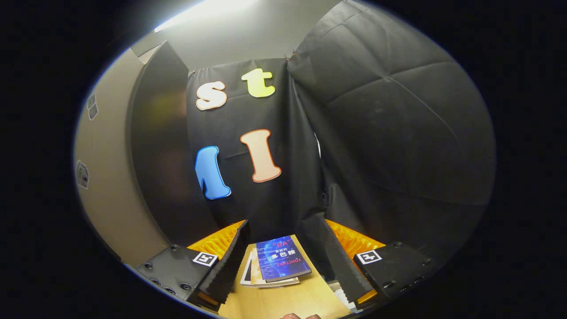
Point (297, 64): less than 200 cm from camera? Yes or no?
Yes.
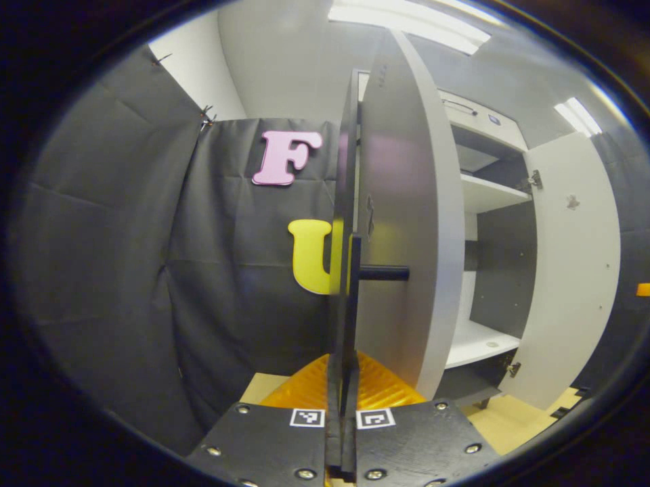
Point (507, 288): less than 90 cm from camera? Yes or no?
Yes.
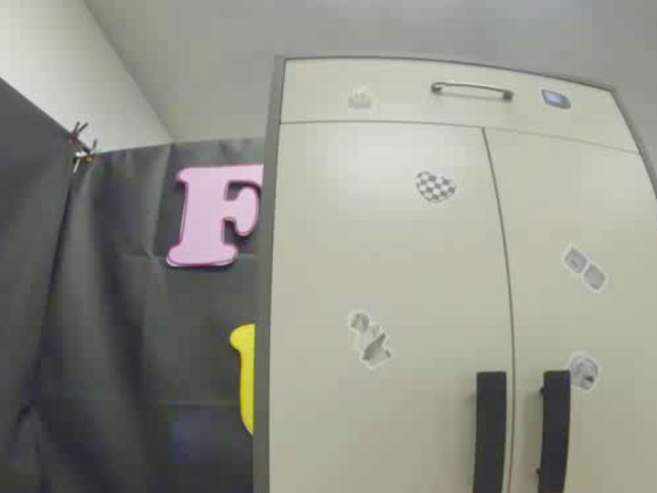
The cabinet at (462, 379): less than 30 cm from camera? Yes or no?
No.
